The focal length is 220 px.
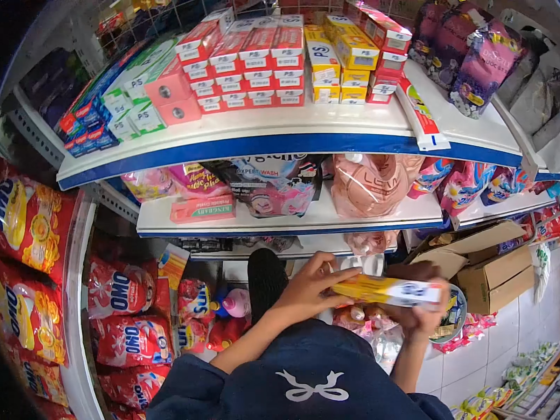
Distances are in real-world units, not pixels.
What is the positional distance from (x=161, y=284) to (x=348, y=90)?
94.0 centimetres

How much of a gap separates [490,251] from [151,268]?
1.89 metres

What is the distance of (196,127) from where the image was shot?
233mm

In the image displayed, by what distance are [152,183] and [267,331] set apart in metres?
0.46

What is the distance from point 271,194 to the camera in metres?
0.43

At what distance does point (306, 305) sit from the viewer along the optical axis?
0.29 meters

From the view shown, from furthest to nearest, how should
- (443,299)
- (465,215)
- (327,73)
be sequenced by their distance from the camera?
(465,215) → (443,299) → (327,73)

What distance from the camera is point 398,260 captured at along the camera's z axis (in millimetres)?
973

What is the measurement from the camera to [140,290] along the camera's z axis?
2.057 feet

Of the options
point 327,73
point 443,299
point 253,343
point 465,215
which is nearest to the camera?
point 327,73

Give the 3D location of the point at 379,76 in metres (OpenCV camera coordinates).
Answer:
(0.102, -0.145, 0.182)

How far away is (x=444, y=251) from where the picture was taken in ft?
2.49

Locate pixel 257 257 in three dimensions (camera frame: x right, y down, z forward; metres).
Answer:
(-0.084, 0.172, 0.771)

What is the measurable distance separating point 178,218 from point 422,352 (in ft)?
1.98

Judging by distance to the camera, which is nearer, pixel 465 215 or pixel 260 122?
pixel 260 122

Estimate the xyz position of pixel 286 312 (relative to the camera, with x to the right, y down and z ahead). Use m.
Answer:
(0.006, 0.153, 0.298)

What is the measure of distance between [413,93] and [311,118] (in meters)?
0.14

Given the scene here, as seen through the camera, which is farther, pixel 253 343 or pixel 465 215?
pixel 465 215

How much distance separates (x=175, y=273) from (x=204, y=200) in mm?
465

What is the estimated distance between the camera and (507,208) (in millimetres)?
426

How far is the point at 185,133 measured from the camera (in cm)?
23.5

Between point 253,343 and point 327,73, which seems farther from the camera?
point 253,343

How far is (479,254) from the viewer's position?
0.88 meters
